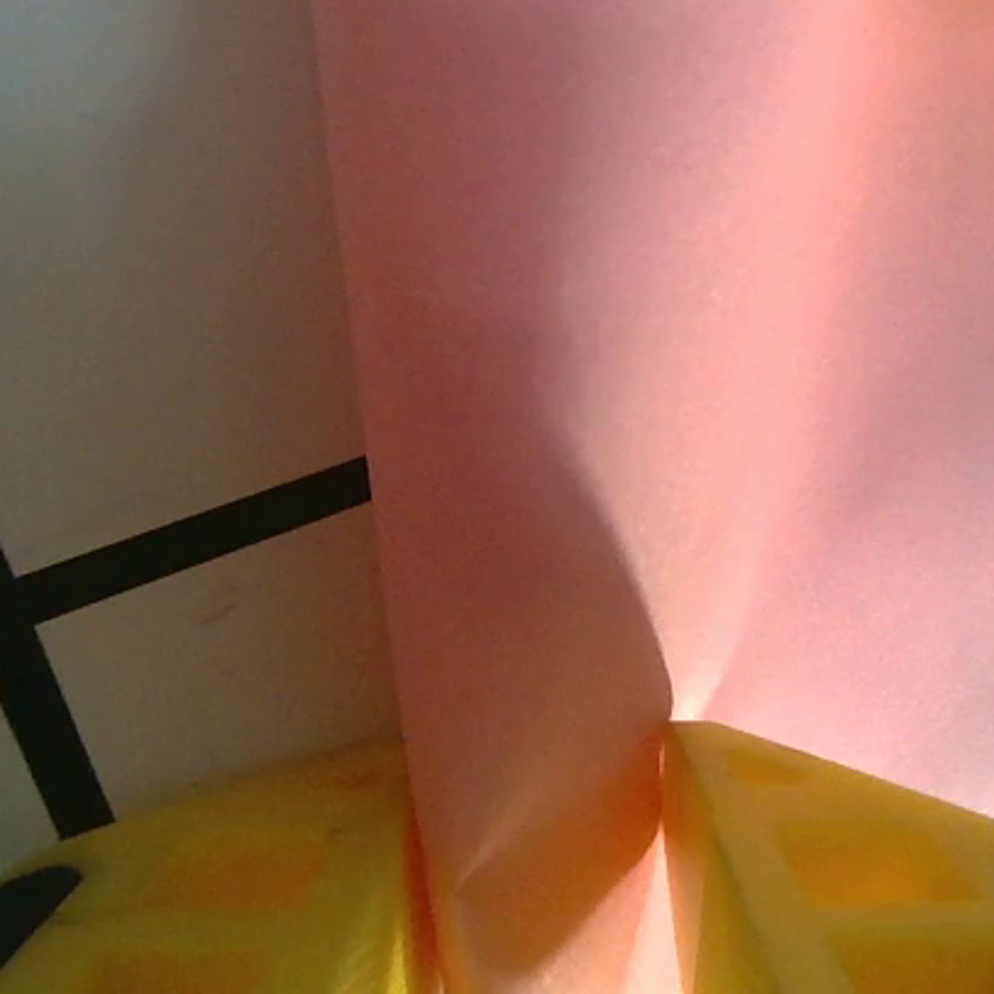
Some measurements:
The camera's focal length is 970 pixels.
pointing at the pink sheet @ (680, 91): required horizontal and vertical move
11 millimeters right and 60 millimeters up, roughly.
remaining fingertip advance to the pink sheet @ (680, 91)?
18 millimeters ahead.
